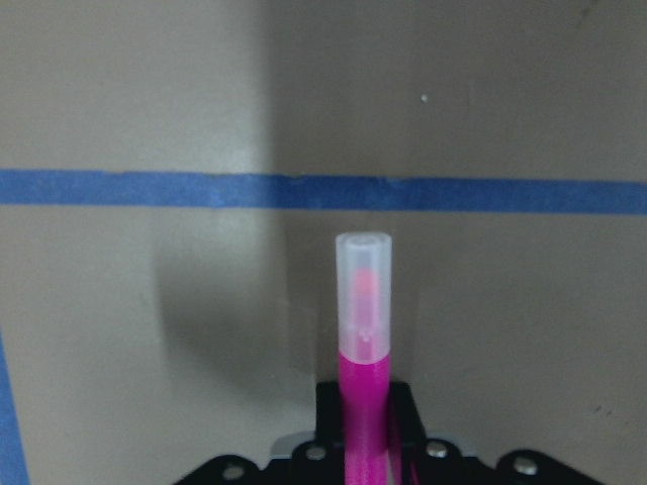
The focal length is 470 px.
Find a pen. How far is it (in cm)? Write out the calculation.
Pixel: (362, 252)
Opposite edges: (339, 358), (388, 358)
Span in the image = 388 − 339 = 49 px
True span ≈ 1.5 cm
Depth = focal length × true span ÷ span in the image = 470 × 1.5 ÷ 49 = 14.4 cm
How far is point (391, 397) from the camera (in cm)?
14.9
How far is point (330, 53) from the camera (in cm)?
12.5
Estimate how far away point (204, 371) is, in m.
0.15
